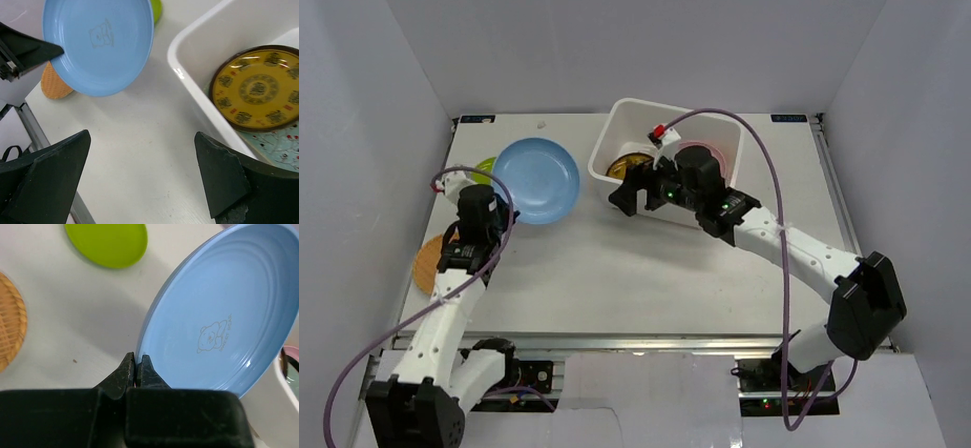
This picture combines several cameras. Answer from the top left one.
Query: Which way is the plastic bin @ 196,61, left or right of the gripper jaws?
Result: right
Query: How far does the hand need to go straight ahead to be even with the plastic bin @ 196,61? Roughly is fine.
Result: 17 cm
